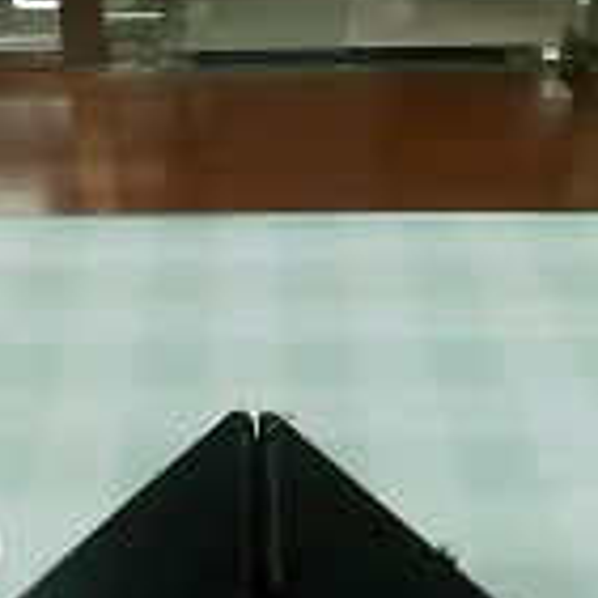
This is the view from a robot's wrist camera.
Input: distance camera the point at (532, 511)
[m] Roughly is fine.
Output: 0.44 metres
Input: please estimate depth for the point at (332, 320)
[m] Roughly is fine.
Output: 0.55 metres
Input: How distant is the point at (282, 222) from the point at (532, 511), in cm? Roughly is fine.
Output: 27 centimetres
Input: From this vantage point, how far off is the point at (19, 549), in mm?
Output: 416 millimetres
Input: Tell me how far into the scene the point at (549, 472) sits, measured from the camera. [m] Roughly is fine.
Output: 0.45 metres
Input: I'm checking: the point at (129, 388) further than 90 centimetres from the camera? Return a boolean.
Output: false
